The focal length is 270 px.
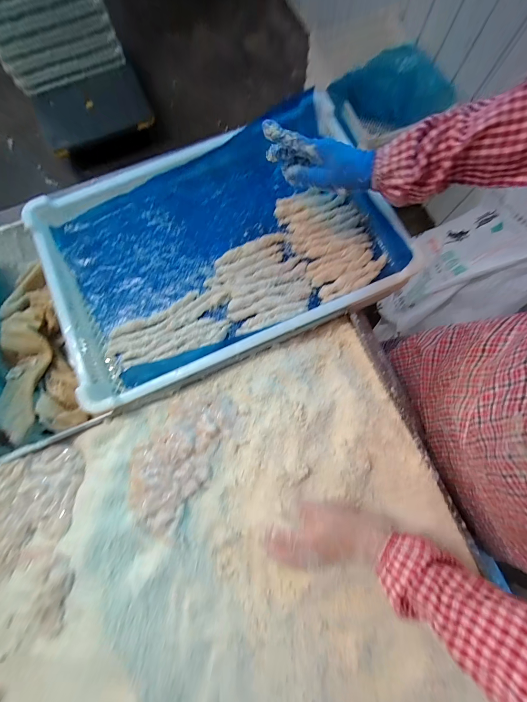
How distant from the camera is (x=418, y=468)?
39.5 centimetres

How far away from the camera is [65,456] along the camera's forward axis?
40.9 centimetres

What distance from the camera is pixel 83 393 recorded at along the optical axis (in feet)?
1.241

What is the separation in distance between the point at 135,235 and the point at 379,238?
1.416 ft

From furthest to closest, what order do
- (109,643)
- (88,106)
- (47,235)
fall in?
(88,106) → (47,235) → (109,643)

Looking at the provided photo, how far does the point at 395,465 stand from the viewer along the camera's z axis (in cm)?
40.2

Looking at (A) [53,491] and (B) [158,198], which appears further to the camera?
(B) [158,198]

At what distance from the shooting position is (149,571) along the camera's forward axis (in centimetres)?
37.1

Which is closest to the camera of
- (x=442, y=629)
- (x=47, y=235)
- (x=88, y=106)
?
(x=442, y=629)

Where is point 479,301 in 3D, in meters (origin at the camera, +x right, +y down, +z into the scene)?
(0.778, -0.179, 0.974)

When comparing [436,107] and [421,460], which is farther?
[436,107]

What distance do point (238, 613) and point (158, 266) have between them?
0.544 metres

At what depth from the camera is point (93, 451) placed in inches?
16.05

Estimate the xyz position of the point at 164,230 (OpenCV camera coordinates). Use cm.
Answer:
(-17.5, -21.3, 47.8)

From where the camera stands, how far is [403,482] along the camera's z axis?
399 millimetres

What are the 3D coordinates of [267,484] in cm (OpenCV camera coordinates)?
(0.5, 19.2, 39.1)

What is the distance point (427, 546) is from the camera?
0.309 metres

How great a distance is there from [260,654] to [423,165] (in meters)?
0.672

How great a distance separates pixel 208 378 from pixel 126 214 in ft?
1.095

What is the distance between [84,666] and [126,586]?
8.4 cm

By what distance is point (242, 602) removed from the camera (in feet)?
1.258

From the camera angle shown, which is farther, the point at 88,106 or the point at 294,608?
the point at 88,106

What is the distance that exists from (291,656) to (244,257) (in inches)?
23.14
